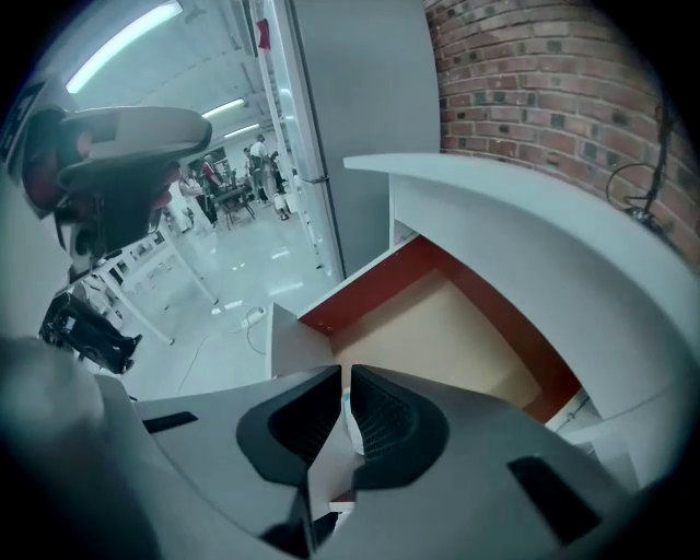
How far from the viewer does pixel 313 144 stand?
39.8 centimetres

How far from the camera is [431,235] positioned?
0.545 feet

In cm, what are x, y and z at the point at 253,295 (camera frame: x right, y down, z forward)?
(-72.5, 9.9, 118.1)

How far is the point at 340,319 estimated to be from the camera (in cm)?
32.1

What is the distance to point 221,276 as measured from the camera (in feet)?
4.88

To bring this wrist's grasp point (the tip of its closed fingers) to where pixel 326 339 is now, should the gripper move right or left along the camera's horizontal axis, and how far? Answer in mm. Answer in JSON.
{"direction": "left", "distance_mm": 35}

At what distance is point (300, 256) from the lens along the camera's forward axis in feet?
4.88

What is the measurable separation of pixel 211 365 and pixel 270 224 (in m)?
2.15

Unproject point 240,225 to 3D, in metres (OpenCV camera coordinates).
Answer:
(-2.014, -1.086, 2.715)

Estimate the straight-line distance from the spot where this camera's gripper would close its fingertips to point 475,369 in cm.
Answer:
21.0

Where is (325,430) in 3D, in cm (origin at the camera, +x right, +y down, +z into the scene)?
(-1.3, 9.3, 8.3)

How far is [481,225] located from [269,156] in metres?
4.61

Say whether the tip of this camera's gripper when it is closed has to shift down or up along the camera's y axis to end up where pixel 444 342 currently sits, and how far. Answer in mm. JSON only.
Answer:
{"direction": "down", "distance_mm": 39}

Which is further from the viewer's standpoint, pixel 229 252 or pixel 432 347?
pixel 229 252

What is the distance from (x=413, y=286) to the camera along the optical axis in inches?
11.92

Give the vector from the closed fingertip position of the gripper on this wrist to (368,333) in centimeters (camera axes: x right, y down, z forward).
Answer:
(4.8, 4.2, 19.6)

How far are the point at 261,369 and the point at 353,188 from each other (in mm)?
937

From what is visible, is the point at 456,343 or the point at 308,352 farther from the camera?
the point at 308,352

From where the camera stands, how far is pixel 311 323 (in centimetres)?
30.8

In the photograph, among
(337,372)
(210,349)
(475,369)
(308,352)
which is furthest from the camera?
(210,349)

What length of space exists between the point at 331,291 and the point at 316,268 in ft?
3.45

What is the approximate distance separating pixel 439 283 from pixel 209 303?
1653mm

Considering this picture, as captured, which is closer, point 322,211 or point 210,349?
point 322,211

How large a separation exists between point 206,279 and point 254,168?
3.29 metres

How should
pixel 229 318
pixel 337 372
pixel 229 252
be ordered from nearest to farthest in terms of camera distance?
pixel 337 372 → pixel 229 318 → pixel 229 252

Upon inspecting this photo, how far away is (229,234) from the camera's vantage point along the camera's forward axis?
2471mm

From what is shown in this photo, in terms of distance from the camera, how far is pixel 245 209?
3.18m
